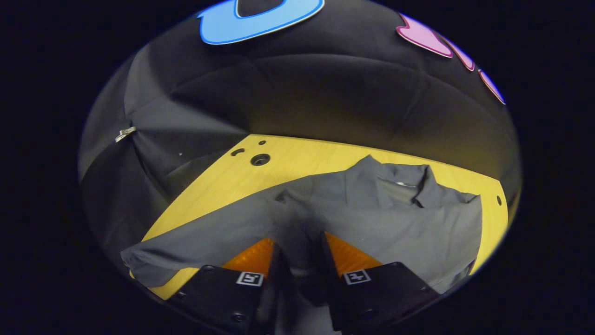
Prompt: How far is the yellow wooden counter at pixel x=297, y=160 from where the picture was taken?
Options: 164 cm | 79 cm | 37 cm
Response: 37 cm

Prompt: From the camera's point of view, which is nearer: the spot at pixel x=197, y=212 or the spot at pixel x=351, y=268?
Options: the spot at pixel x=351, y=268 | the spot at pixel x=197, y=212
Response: the spot at pixel x=351, y=268

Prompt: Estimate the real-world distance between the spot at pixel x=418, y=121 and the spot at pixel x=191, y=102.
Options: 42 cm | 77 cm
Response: 77 cm

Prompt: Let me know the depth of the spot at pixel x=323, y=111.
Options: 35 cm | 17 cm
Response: 35 cm

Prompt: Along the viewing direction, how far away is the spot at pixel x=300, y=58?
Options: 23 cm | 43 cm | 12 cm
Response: 23 cm

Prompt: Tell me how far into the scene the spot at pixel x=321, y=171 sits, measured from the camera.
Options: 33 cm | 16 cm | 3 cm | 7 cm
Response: 33 cm

